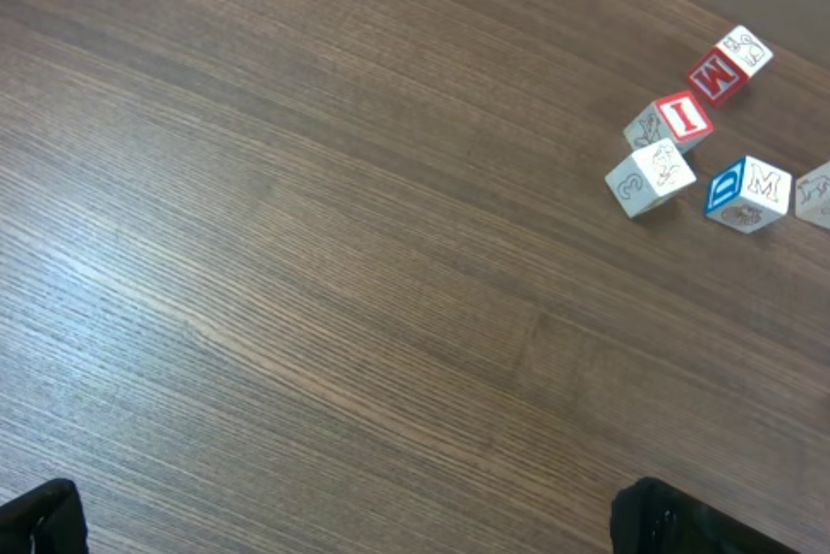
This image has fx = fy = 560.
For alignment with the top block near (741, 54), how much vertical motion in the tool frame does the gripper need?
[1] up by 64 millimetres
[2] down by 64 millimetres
[1] up by 64 millimetres

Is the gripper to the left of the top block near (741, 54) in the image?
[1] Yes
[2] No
[1] Yes

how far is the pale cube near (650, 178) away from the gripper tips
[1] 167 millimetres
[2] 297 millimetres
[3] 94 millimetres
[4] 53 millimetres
[2] 297 millimetres

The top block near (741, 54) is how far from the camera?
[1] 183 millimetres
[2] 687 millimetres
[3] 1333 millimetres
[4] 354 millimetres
[4] 354 millimetres

